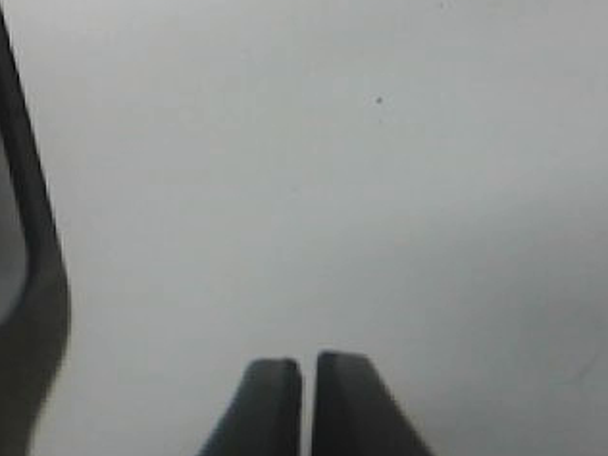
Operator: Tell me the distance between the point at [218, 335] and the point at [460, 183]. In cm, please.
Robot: roughly 8.4 cm
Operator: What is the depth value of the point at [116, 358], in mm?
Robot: roughly 289 mm
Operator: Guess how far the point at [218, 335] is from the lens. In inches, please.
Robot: roughly 11.2 in
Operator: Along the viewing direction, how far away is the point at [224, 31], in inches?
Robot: roughly 10.6 in
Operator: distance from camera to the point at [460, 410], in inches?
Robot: roughly 11.2 in
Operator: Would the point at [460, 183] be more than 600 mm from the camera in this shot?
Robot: no
